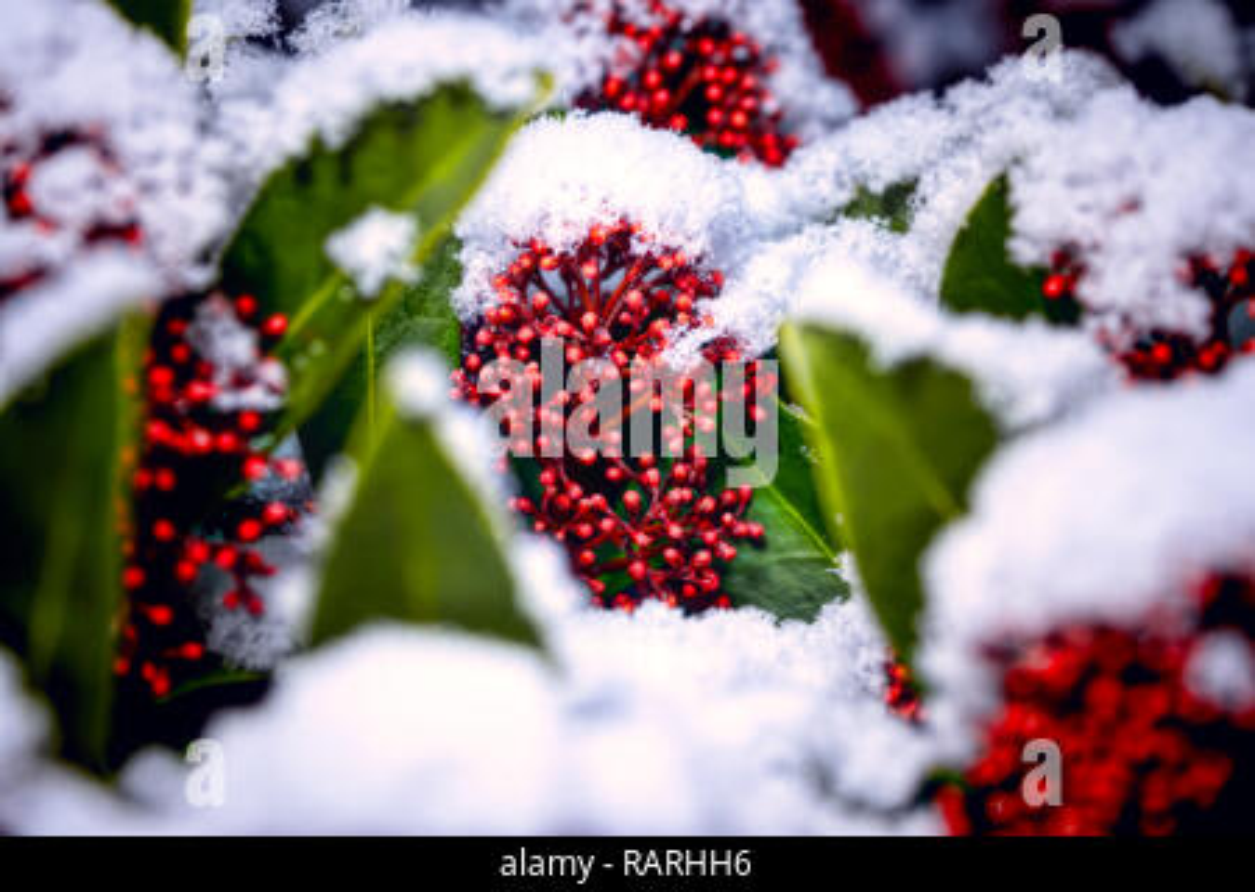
what is distance of the cluster of red berries at <199, 480> to the camera
[cm] No need to be exact. Leave out the unit. -> 19
Depth to the green foliage at <336, 199>, please. [cm] No need to be exact. Leave out the unit. -> 18
So is pixel <110, 213> further from the camera than 7.7 cm, would you say? (yes/no) -> Yes
Is it more than 10 cm from the camera to pixel <68, 505>? (yes/no) -> Yes
How far off is the cluster of red berries at <199, 480> from the green foliage at <336, 199>? [cm] No need to be exact. Leave out the unit. -> 5
how far away is pixel <1036, 522> from the camera in this shot
[cm] No need to be exact. Leave out the unit. -> 15
